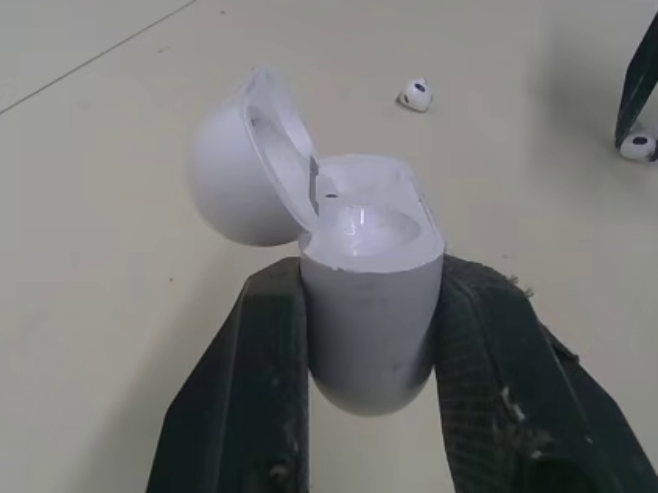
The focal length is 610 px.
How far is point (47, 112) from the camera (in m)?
0.287
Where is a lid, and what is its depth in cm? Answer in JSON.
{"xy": [251, 168], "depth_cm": 8.1}
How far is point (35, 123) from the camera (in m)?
0.277
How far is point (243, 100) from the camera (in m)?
0.084
